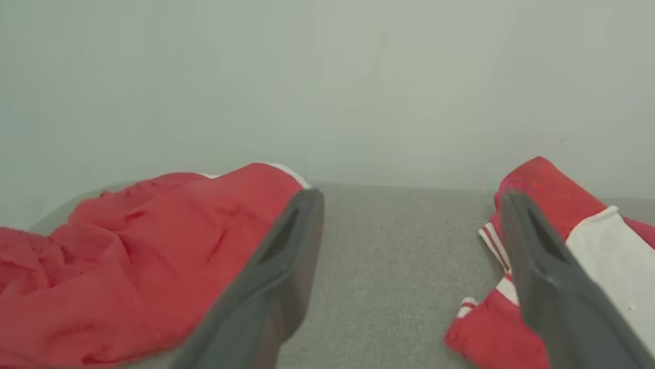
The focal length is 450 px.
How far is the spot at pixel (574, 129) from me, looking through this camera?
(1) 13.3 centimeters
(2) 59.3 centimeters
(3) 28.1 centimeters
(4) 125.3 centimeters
2
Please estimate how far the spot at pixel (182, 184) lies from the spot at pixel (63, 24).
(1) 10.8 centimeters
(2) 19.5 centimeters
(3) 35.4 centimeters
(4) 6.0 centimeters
3
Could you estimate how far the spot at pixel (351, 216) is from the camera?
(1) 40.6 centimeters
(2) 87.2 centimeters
1
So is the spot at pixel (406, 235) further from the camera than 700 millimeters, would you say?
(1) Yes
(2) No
2
